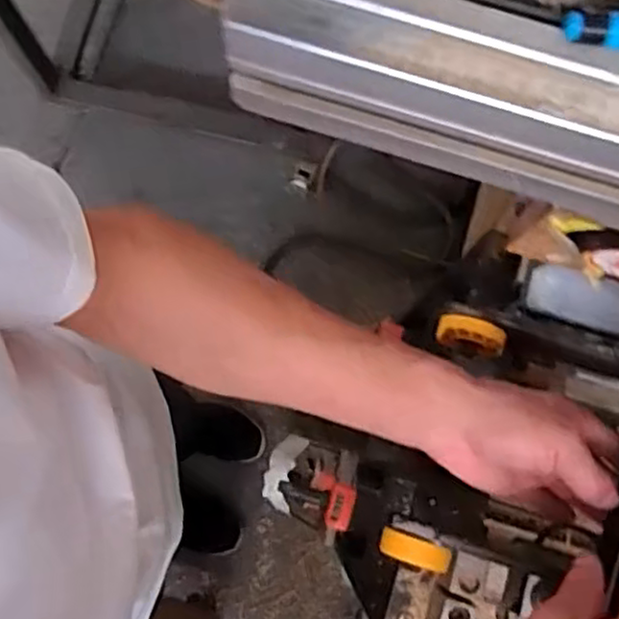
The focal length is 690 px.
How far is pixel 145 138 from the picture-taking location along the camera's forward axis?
157.8 cm

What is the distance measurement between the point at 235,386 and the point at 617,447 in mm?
258

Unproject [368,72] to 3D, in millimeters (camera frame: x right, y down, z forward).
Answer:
(23, -94, 271)

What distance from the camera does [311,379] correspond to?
428 mm

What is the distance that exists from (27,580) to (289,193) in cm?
138.5

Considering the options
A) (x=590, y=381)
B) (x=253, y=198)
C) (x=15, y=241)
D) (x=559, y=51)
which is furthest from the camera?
(x=253, y=198)

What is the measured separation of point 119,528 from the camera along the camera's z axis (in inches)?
16.59

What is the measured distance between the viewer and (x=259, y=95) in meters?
0.317

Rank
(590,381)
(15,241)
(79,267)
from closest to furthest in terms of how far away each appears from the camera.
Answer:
(15,241)
(79,267)
(590,381)

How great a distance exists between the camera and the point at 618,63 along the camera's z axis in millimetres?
253

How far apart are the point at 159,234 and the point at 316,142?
3.715 ft

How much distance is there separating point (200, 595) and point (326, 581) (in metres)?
0.263

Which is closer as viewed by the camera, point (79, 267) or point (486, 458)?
point (79, 267)

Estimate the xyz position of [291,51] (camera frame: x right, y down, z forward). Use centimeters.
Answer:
(-0.8, -10.3, 27.1)

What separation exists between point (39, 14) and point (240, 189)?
1.917 ft

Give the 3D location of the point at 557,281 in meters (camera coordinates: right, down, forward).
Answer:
(0.178, -0.021, 0.501)

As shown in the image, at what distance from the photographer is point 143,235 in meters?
0.392

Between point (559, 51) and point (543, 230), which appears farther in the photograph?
point (543, 230)

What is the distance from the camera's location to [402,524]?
1.572 feet

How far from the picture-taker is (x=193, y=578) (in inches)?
56.22

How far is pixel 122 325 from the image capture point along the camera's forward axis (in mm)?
398

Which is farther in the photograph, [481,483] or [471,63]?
[481,483]
